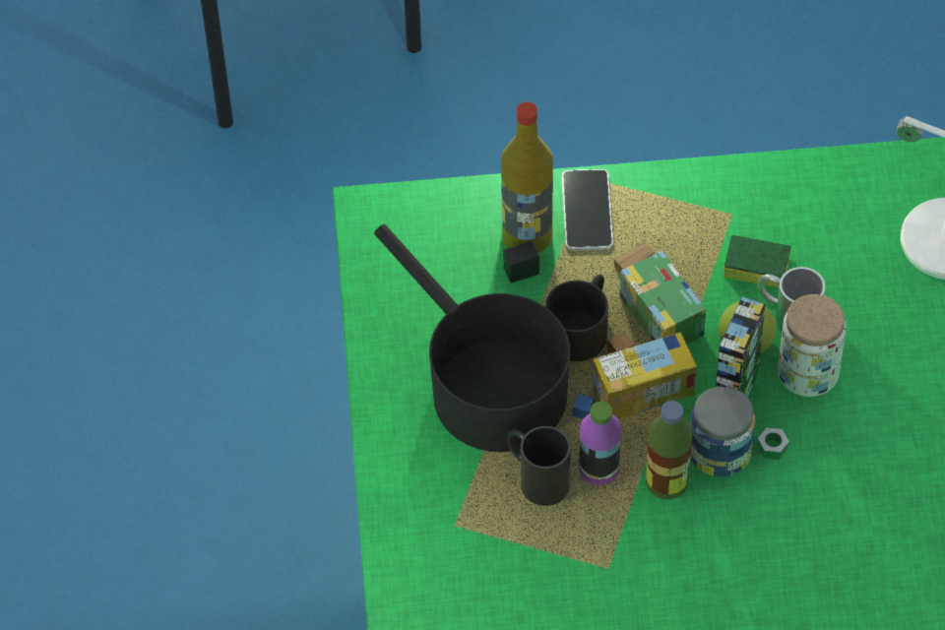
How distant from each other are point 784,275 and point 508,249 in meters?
0.410

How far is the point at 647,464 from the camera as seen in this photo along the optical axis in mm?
4120

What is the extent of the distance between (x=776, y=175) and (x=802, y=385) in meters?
0.404

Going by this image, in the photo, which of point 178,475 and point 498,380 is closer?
point 498,380

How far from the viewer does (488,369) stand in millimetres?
4271

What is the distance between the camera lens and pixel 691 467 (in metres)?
4.177

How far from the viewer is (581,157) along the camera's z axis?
17.235ft

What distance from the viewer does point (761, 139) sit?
5.269m

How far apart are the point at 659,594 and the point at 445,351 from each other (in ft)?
1.590

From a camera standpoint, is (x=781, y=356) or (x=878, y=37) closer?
(x=781, y=356)

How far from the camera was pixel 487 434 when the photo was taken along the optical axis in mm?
4158

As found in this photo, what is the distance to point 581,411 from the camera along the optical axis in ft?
13.815

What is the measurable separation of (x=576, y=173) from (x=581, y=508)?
0.586m

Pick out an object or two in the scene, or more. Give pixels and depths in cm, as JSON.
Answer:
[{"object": "jar", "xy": [811, 346], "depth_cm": 413.4}]

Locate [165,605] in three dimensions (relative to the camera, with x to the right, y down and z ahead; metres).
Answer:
(-0.496, 0.471, 4.750)

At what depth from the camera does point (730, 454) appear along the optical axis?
13.493ft

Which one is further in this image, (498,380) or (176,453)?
(176,453)

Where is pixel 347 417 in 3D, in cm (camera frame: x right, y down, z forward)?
(-21.0, 17.3, 494.9)
